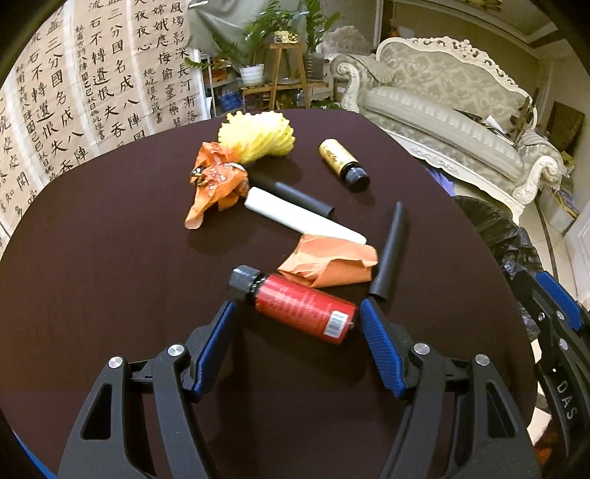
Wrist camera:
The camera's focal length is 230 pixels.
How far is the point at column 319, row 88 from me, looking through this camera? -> 82.9 inches
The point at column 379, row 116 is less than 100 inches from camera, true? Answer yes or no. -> yes
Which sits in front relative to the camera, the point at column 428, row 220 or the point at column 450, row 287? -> the point at column 450, row 287
